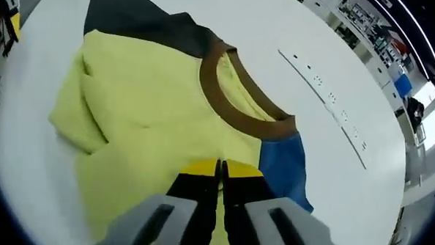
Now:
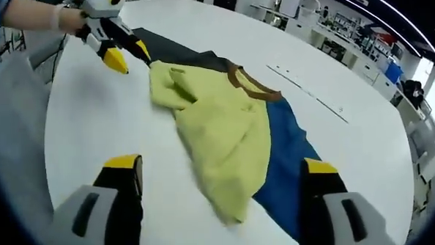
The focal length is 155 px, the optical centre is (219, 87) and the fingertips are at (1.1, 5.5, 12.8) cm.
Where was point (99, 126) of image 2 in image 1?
out of view
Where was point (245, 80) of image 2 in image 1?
[235, 82]
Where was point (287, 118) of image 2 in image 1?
[293, 179]
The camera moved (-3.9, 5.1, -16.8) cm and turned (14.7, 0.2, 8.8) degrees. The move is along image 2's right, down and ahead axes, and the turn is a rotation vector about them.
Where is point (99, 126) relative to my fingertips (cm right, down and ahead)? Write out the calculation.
Match in image 1: out of view, so can't triangulate
Estimated depth ≈ 18.1 cm
Right of the camera ≈ -18.4 cm
Down from the camera ≈ 6.0 cm
Offset = (right, down, depth) - fingertips = (-18.4, 6.0, 18.1) - (1.1, 5.5, 12.8) = (-19.5, 0.5, 5.3) cm
Between the fingers? no
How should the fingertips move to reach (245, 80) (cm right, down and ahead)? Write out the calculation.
Match in image 1: (235, 82)
Lens distortion: small
Corrected for the turn = (235, 82) rotated by (-14.7, -0.2, -8.8) degrees = (237, 120)
Disparity in y = 120 - 80 = 40 px
Pixels from centre = 120 - 87 = 33 px
Depth = (focal length · move down - pixels from centre · move ahead) / disparity = (155 · 5.1 - 33 · (-16.8)) / 40 = (790.5 - (-554.4)) / 40 = 1344.9 / 40 = 33.6 cm
Right of the camera ≈ 5.8 cm
Down from the camera ≈ -1.5 cm
Offset = (right, down, depth) - fingertips = (5.8, -1.5, 33.6) - (1.1, 5.5, 12.8) = (4.7, -7.0, 20.8) cm
Between the fingers? no
